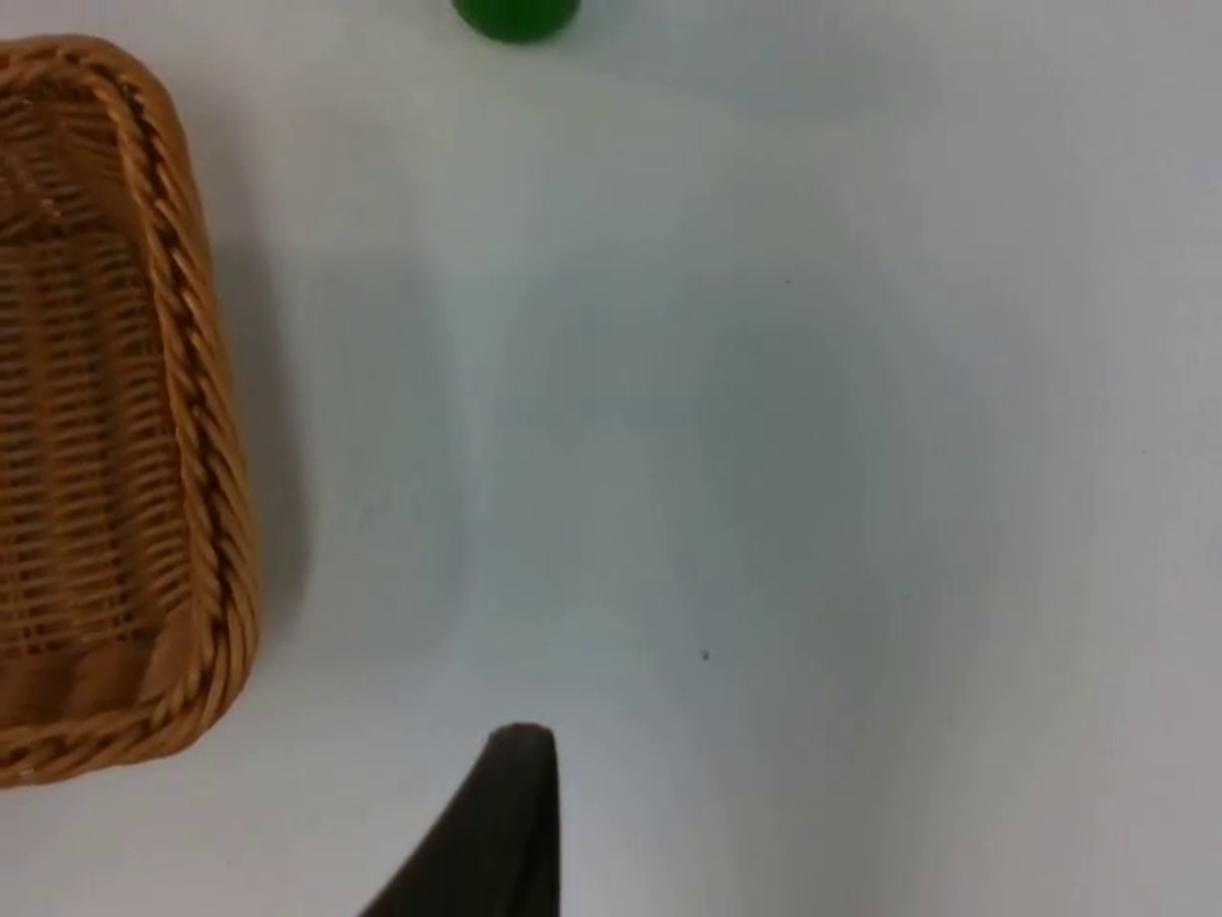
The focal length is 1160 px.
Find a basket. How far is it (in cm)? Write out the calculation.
Location: (193, 440)
Edge pixels: (129, 56), (129, 763)
Apparent size = 763 - 56 = 707 px
Real size: about 18.7 cm
Depth = focal length * real size / apparent size = 1160 * 18.7 / 707 = 30.7 cm
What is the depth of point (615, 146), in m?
0.383
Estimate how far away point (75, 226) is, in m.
0.363
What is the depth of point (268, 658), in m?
0.354
